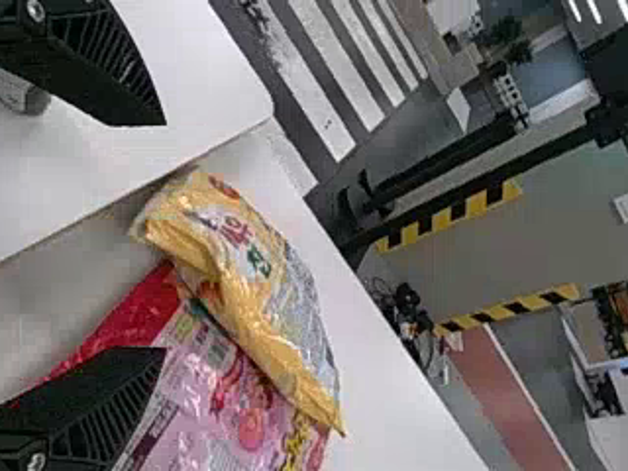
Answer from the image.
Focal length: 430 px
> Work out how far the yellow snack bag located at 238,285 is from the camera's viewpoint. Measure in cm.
35.2 centimeters, roughly.
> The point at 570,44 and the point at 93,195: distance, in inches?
About 595.0 inches, straight-line.
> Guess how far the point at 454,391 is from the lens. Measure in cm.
The depth is 239.8 centimeters.
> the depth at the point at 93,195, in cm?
Around 31.1 centimeters.
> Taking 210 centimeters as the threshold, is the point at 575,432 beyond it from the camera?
yep
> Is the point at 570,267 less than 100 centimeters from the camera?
nope
